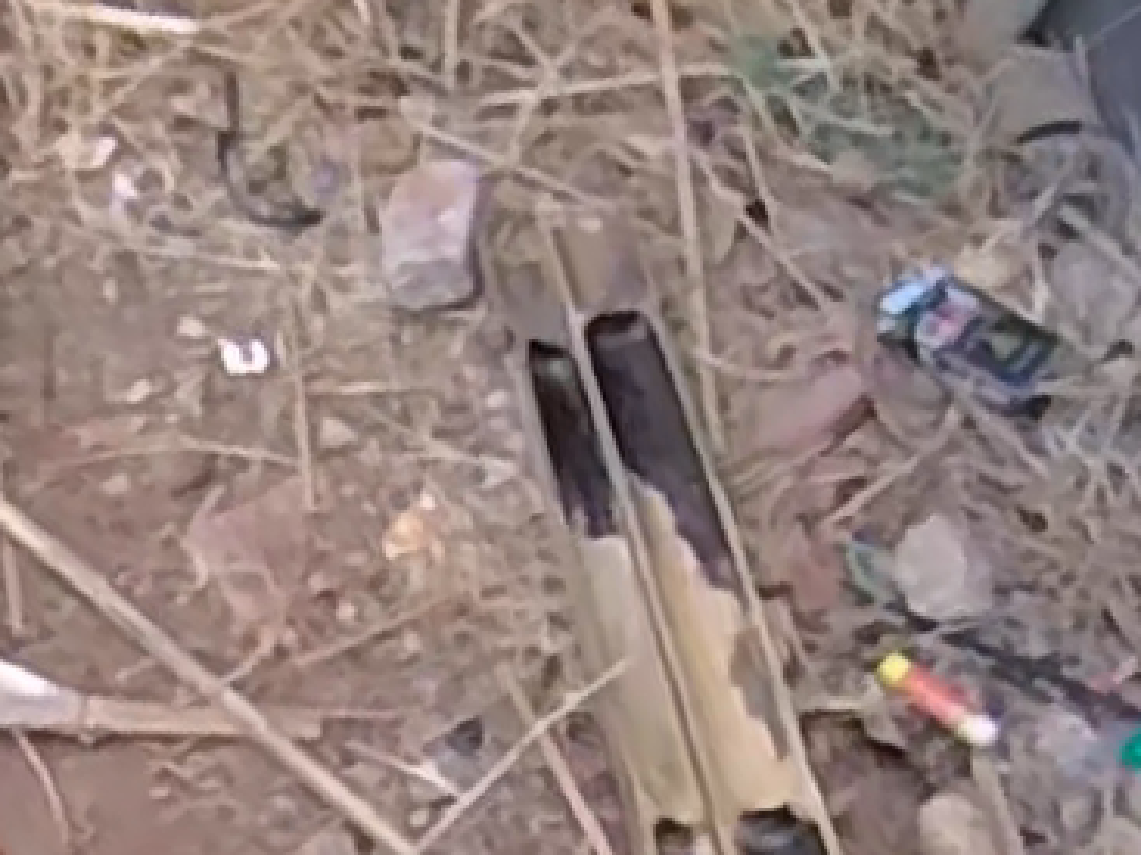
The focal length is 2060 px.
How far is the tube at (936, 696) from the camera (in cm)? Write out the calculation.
Edges: (880, 659), (997, 744)
True span ~ 7.8 cm
Span in pixels = sqrt((997 - 880)**2 + (744 - 659)**2) = 145 px
Distance = focal length * true span / span in pixels = 2060 * 7.8 / 145 = 110.8 cm
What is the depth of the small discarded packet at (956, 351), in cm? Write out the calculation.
Edges: (886, 291), (1051, 388)
True span ~ 11.5 cm
Span in pixels = sqrt((1051 - 886)**2 + (388 - 291)**2) = 191 px
Distance = focal length * true span / span in pixels = 2060 * 11.5 / 191 = 124.0 cm
